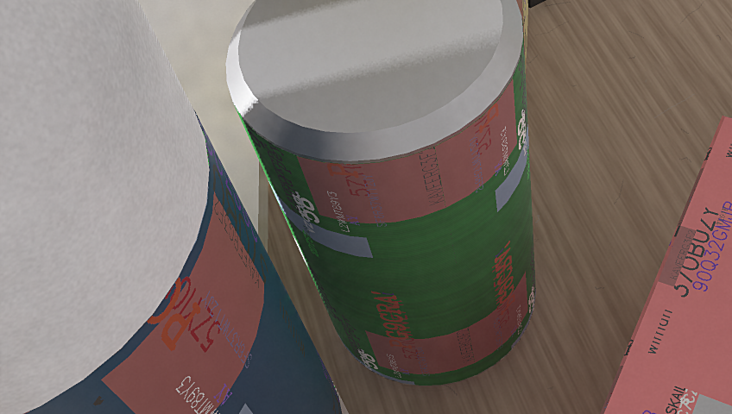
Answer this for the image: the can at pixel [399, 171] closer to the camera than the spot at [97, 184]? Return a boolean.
False
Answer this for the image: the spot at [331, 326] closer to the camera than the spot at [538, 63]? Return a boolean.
True
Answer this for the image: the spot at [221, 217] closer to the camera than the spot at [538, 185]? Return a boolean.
True
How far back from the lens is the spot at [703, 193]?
~21.2 centimetres.
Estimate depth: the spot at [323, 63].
~19.4 centimetres.
